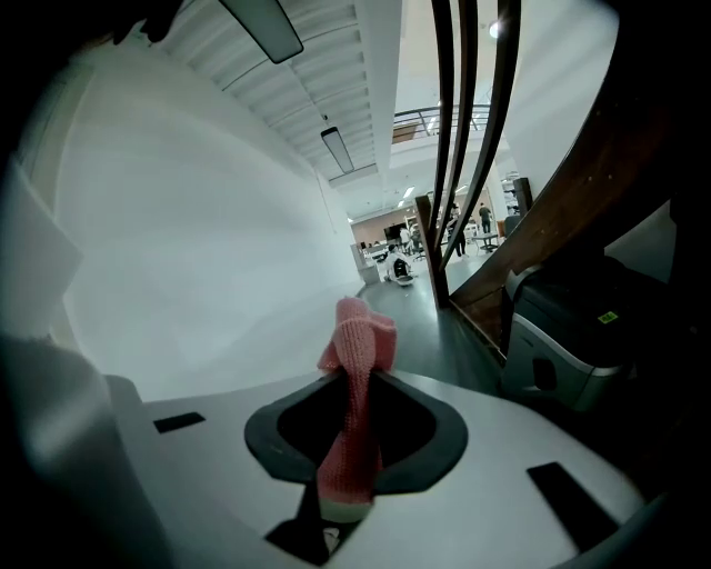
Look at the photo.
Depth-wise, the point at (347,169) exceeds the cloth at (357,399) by 7.3ft.
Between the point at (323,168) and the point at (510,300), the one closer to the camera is the point at (510,300).
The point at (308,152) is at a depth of 6.6ft.
